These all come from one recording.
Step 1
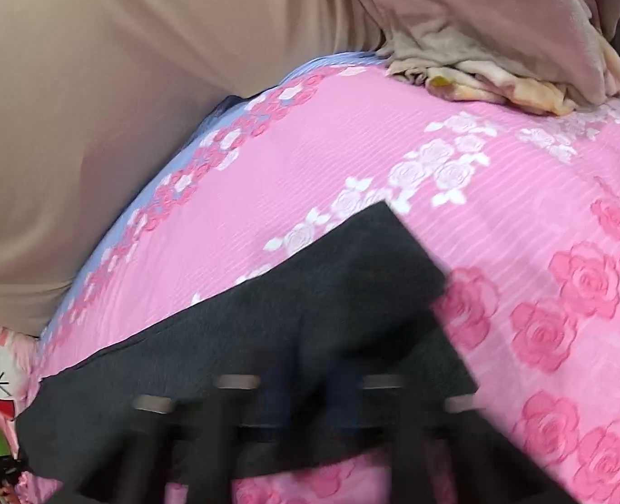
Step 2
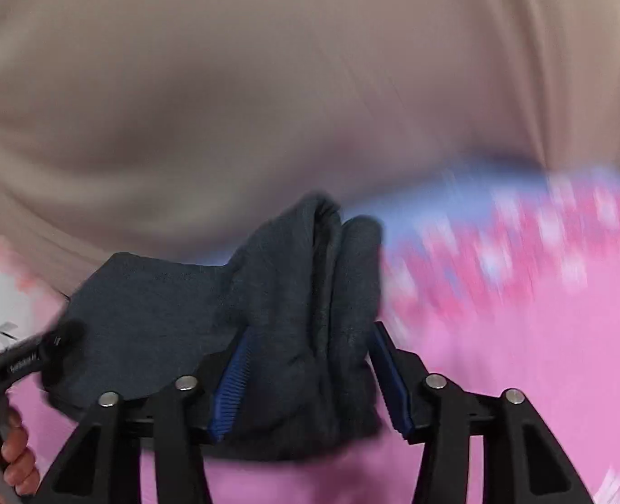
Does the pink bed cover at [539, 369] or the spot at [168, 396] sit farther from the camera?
pink bed cover at [539, 369]
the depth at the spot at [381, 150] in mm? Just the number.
277
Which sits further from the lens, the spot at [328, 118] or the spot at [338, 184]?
spot at [338, 184]
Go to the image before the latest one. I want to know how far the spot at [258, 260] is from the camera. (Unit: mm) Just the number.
192
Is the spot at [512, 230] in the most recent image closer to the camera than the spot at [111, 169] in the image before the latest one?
yep
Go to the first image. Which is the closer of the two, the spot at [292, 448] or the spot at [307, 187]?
spot at [292, 448]
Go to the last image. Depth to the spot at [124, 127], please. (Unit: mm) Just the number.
219
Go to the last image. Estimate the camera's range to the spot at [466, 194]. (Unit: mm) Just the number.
345
